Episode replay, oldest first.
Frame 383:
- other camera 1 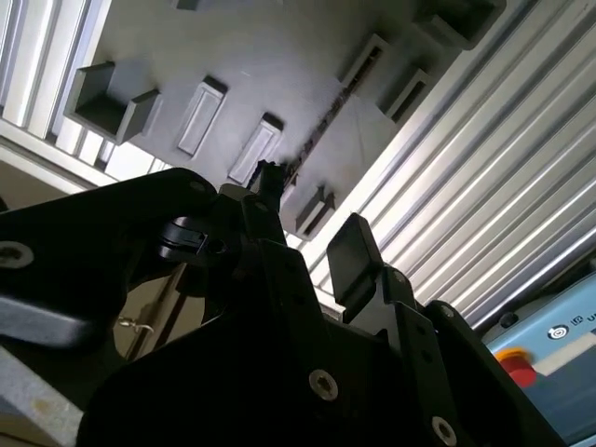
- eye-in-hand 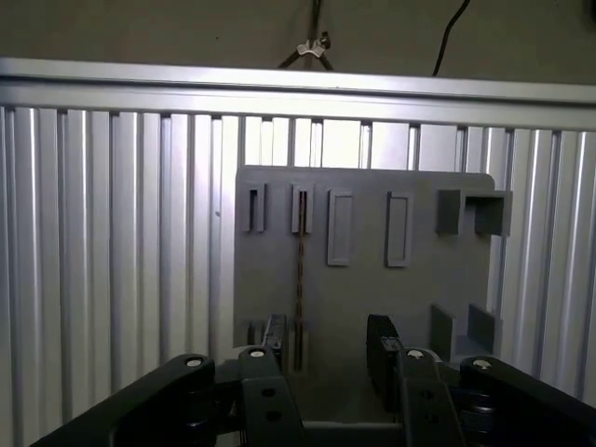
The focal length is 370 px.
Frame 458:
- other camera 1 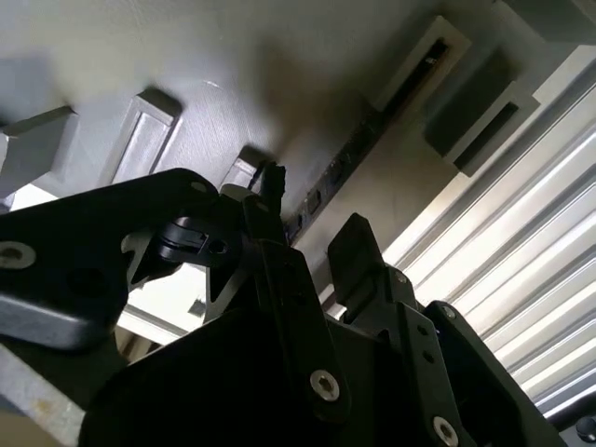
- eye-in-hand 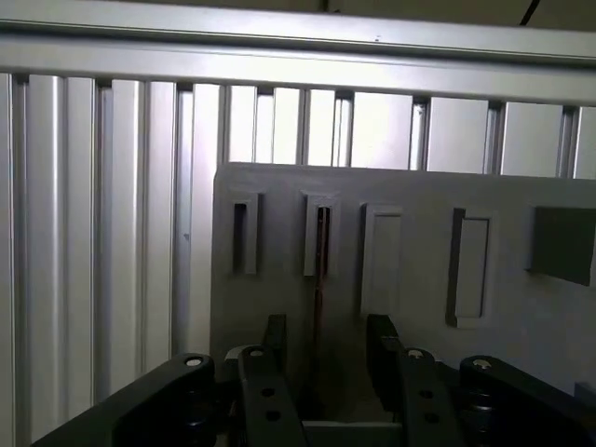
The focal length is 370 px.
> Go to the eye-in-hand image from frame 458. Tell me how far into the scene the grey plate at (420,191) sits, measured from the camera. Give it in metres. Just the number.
0.178
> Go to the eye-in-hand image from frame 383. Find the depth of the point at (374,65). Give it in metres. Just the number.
1.044
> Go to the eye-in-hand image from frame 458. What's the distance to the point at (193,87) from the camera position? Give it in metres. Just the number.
0.180
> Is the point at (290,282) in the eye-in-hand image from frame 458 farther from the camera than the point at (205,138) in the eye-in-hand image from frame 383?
no
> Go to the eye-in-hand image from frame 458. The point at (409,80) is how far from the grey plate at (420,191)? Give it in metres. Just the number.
0.057
